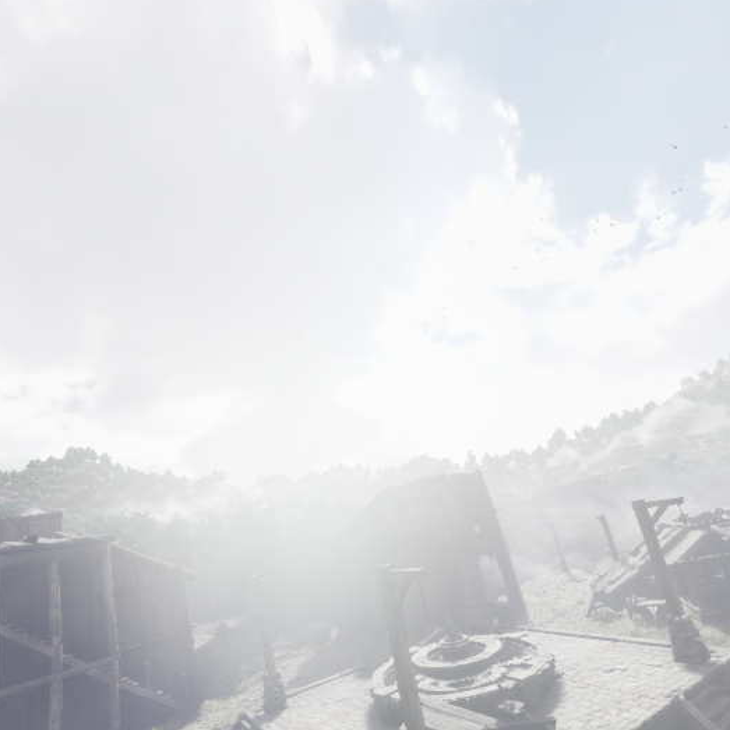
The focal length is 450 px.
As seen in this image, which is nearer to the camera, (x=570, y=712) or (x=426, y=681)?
(x=570, y=712)

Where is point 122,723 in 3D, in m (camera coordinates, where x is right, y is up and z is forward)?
(-11.98, -17.90, 21.03)

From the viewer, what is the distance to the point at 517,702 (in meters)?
11.0

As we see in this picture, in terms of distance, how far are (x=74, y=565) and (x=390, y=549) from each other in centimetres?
2332

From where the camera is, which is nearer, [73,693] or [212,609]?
[73,693]

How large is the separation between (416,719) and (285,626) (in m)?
32.2

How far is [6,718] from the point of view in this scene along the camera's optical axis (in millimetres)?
18206

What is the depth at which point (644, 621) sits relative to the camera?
68.1 ft

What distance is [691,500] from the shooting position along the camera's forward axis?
62.2 m

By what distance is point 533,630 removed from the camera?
18.5 metres

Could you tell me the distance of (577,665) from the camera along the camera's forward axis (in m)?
14.0

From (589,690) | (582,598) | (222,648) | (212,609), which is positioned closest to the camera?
(589,690)

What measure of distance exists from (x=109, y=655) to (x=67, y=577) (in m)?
4.54

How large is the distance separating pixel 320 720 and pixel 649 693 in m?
9.95

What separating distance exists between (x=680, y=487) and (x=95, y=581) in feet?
278

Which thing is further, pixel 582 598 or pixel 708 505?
pixel 708 505

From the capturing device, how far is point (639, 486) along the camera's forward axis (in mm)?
74226

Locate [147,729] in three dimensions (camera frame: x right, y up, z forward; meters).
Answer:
(-10.61, -17.96, 20.72)

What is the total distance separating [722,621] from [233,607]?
166 ft

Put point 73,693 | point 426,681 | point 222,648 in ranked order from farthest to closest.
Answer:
1. point 222,648
2. point 73,693
3. point 426,681

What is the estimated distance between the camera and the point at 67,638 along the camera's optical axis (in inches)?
825

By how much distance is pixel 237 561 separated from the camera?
36551 mm

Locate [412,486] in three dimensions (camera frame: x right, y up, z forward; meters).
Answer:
(3.27, -8.52, 29.72)
